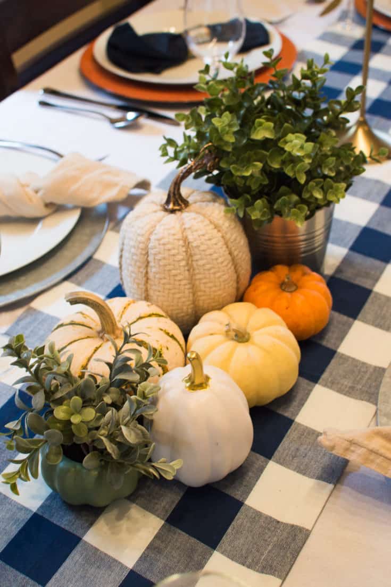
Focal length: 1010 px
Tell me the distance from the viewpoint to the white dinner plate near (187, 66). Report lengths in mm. 1465
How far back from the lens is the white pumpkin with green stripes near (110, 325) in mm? 1021
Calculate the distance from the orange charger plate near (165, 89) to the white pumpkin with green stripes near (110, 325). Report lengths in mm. 533
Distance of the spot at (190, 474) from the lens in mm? 971
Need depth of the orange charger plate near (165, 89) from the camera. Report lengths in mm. 1441
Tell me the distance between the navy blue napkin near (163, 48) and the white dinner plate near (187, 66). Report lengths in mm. 43
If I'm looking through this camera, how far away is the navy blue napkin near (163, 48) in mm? 1455
